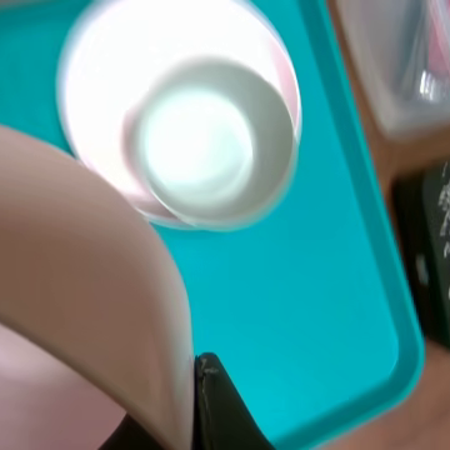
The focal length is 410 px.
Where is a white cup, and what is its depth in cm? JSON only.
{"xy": [211, 136], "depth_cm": 32.9}
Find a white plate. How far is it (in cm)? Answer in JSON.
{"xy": [136, 36], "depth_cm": 31.1}
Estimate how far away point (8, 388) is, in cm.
12.2
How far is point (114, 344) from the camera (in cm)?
6.5
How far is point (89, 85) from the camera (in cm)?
30.1
